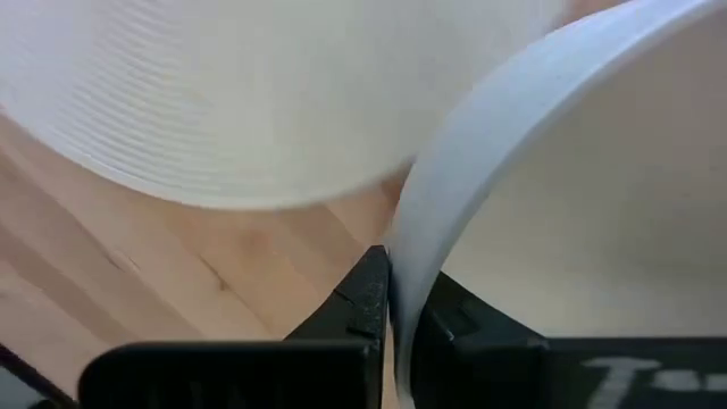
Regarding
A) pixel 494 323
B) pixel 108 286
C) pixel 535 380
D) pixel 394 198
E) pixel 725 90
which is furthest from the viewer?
pixel 108 286

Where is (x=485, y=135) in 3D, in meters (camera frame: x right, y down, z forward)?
(0.027, -0.015, 0.078)

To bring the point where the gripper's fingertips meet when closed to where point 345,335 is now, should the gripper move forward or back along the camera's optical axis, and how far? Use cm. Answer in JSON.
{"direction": "back", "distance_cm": 4.9}

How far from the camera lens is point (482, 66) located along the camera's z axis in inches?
6.88

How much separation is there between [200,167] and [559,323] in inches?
7.66

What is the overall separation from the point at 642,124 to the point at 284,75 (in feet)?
0.498

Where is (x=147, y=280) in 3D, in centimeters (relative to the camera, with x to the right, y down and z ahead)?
(-14.3, 5.1, 25.2)

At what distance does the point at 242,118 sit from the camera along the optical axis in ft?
0.660

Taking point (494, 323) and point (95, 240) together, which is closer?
point (494, 323)

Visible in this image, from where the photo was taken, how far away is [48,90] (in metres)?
0.211

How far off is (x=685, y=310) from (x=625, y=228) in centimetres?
4.1

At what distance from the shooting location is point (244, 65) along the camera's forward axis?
19.1cm

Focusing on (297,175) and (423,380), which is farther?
(297,175)

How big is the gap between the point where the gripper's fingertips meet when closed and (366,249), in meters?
0.111

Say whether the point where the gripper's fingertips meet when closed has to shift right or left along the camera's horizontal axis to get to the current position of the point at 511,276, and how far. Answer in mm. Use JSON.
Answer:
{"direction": "right", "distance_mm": 45}

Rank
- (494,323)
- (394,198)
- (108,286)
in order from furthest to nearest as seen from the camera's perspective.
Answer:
(108,286) → (394,198) → (494,323)

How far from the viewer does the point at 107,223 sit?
0.786 feet

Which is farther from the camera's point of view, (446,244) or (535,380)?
(446,244)

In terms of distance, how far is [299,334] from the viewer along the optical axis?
0.061m

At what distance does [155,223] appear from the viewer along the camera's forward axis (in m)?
0.234

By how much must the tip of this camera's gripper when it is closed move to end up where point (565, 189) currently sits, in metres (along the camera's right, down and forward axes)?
(0.058, -0.024, 0.014)

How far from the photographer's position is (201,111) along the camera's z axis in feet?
0.667

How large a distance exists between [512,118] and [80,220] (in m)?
0.272

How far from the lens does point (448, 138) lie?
0.314 feet

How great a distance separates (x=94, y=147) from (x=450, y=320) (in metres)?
0.238

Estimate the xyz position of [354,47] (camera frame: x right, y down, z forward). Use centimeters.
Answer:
(-0.1, -7.6, 18.0)

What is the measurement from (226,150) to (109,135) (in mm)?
72
